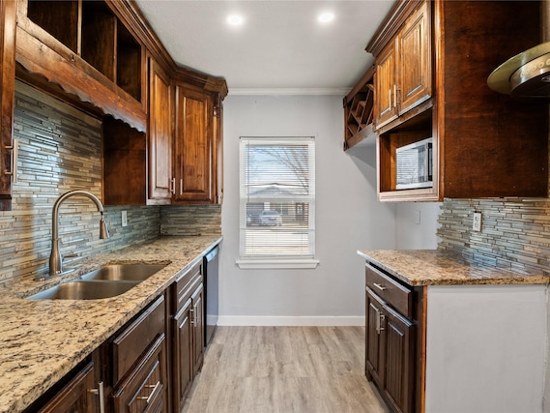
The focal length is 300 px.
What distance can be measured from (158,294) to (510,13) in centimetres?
212

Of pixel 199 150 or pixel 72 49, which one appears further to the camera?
pixel 199 150

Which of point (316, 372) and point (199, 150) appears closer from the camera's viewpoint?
point (316, 372)

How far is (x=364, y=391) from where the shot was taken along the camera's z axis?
6.85ft

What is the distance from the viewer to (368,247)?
10.7 feet

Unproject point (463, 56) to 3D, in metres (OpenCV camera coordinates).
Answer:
(0.91, -0.73, 1.48)

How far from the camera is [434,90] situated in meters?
1.52

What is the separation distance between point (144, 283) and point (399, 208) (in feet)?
8.82

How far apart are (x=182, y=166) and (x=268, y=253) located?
1.29 meters

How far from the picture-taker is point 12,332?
81 cm

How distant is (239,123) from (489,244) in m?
2.42

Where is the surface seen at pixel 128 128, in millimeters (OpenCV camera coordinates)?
(-1030, -548, 2042)

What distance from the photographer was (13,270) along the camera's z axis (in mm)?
1269

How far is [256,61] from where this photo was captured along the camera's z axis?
250cm

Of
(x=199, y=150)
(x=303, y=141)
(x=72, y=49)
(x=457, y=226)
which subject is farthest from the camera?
(x=303, y=141)

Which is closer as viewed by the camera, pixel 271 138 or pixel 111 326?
pixel 111 326

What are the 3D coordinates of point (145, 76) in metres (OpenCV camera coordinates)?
(-0.91, -0.91, 2.05)

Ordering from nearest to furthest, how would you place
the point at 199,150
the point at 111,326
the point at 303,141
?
the point at 111,326 → the point at 199,150 → the point at 303,141

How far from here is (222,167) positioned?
3.12 meters

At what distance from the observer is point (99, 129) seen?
1999 mm

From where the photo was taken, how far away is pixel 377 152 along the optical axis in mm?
2281

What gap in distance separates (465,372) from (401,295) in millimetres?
419

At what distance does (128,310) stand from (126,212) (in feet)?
5.20
